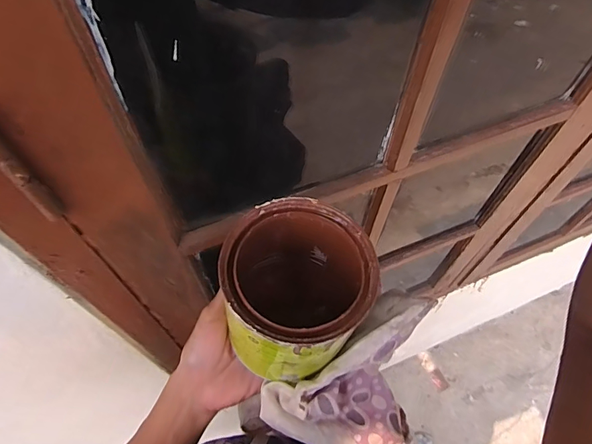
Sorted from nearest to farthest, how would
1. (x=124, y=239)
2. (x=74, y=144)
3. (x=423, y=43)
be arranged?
(x=74, y=144) < (x=423, y=43) < (x=124, y=239)

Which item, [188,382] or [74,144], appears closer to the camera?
[74,144]

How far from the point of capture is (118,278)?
40.4cm

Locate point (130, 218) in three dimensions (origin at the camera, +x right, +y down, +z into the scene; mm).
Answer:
(-134, -3, 333)

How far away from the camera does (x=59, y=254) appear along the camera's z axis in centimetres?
33.2

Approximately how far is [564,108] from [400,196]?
7.278 feet

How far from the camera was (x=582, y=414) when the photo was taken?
27.1 cm

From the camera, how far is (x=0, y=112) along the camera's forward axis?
217 millimetres

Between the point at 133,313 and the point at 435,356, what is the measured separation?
1835 mm

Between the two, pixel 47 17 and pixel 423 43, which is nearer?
pixel 47 17

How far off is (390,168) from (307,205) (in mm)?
177

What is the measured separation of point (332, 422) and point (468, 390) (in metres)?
1.710

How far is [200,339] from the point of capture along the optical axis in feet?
1.174

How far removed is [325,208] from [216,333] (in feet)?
0.498

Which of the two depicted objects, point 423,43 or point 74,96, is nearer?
point 74,96

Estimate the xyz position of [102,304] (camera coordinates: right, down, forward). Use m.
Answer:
(-0.204, 0.087, 0.434)

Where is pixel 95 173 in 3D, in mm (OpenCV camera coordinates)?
(-135, -33, 276)

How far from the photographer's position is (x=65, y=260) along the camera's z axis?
0.339 m

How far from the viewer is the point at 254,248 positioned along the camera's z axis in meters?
0.363

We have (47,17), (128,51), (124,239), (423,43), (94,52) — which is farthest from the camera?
(128,51)

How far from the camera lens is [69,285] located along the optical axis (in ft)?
1.232

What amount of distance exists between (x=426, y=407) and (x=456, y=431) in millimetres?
153

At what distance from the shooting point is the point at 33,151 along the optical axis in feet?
0.801
